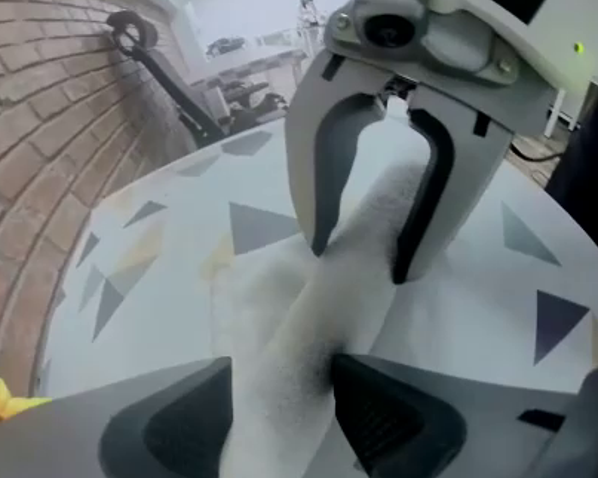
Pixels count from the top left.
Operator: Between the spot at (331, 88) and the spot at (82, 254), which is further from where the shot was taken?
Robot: My answer is the spot at (82, 254).
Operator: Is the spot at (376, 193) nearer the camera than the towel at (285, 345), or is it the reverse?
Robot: The towel at (285, 345), it seems.
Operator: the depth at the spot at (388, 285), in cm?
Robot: 12.5 cm.
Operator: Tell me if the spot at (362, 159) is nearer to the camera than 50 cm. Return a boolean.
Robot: True
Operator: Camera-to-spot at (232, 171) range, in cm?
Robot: It's roughly 29.0 cm from the lens.
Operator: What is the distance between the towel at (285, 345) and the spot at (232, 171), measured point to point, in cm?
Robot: About 24.9 cm, straight-line.
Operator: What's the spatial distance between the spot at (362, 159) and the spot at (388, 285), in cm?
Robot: Roughly 17.4 cm in a straight line.
